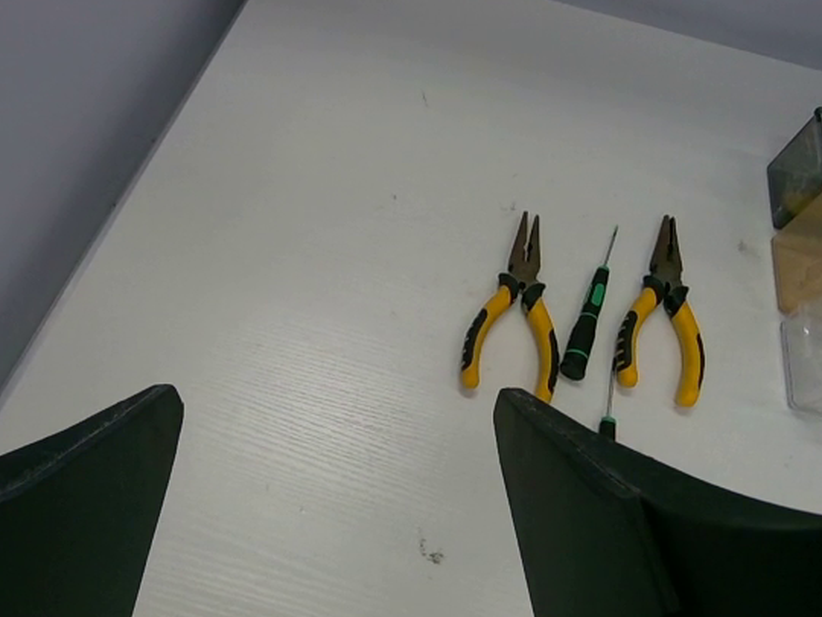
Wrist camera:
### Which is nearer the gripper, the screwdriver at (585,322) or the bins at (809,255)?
the screwdriver

